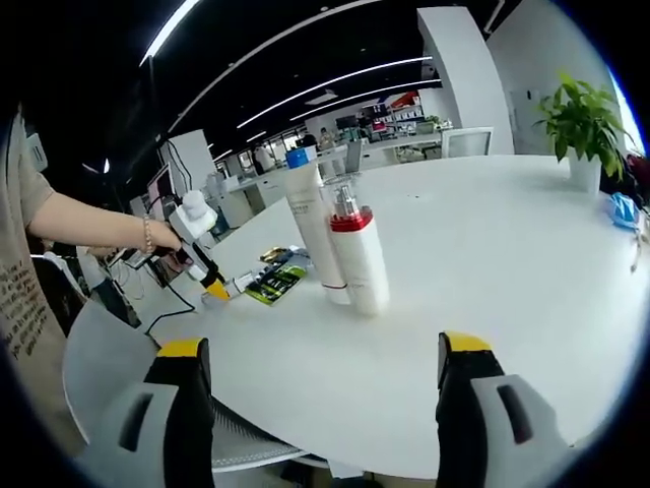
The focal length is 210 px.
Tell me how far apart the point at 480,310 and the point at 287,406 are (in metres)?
0.233

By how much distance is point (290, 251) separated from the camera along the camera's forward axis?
48.2 cm

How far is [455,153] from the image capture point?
0.934m

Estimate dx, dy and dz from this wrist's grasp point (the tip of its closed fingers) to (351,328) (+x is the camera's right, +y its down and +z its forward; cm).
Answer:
(2.3, 4.7, 11.4)

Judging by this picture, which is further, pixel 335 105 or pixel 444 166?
pixel 335 105

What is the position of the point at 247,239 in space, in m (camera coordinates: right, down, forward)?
(-0.255, -0.015, 0.691)

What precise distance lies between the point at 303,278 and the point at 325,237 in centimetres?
15.7

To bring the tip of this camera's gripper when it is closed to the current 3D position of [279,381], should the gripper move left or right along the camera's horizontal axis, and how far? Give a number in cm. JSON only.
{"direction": "left", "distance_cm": 5.9}

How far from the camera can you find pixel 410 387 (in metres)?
0.149

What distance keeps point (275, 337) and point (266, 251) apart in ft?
1.004

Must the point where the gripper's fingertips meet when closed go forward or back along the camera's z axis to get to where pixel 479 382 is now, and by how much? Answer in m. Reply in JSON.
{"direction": "back", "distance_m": 0.078}

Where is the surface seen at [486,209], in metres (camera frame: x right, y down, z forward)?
(0.360, -0.074, 0.364)

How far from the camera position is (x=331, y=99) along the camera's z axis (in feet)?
15.393

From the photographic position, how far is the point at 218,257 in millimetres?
626

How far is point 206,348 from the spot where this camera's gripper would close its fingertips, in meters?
0.082

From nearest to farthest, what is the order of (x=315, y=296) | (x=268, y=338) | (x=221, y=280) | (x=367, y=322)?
(x=367, y=322), (x=268, y=338), (x=315, y=296), (x=221, y=280)

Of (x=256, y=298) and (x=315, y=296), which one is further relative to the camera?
(x=256, y=298)

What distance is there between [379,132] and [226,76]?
351.4 cm

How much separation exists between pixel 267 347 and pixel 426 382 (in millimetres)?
196

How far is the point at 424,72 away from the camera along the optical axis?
372.7 centimetres

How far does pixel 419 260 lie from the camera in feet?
1.015

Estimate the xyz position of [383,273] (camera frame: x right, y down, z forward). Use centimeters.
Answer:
(6.9, 3.4, 23.5)

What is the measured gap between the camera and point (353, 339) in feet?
0.742

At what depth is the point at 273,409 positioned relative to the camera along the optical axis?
16.7 centimetres

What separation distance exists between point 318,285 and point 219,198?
400.6 cm

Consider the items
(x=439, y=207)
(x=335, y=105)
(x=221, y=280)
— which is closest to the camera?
(x=221, y=280)
